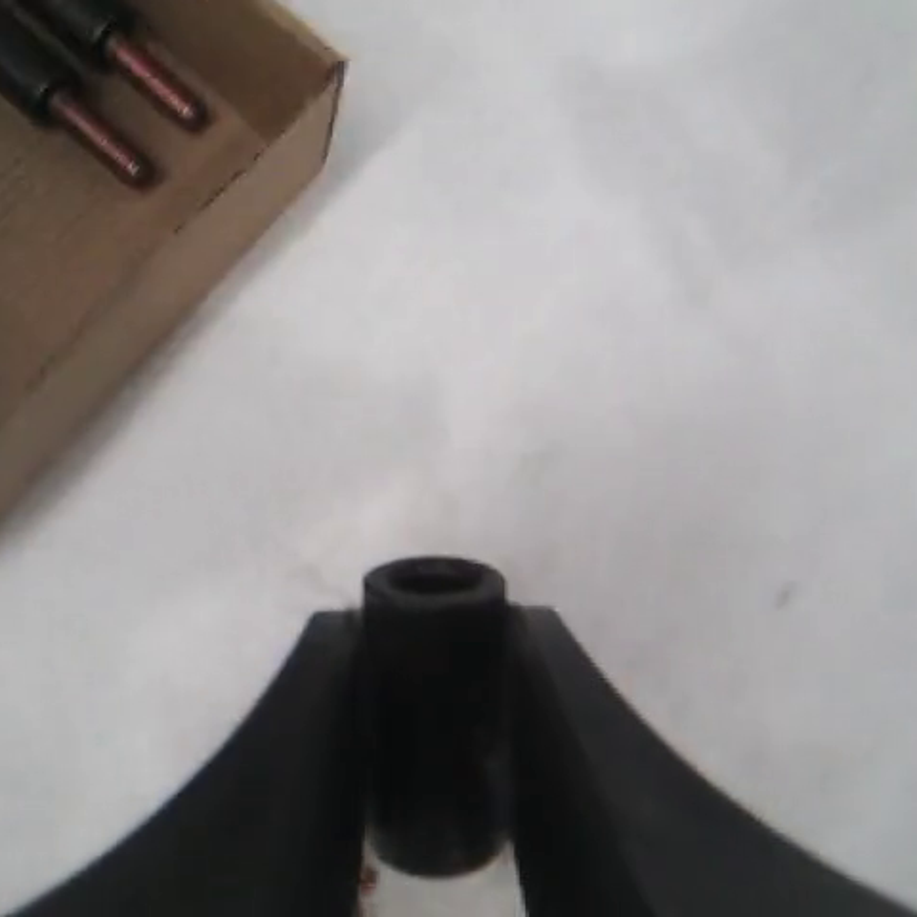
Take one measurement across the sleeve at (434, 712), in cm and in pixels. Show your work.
Real span ≈ 3.6 cm
Endpoints: (434, 556), (434, 877)
Span in pixels = 877 - 556 = 321 px
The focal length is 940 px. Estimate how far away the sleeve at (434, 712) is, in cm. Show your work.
Depth = focal length · real span / span in pixels = 940 · 3.6 / 321 = 10.5 cm
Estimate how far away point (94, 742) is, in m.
0.214
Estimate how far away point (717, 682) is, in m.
0.243
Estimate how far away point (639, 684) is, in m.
0.239
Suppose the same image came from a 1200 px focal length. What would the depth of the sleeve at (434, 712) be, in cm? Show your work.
Depth = focal length · real span / span in pixels = 1200 · 3.6 / 321 = 13.5 cm
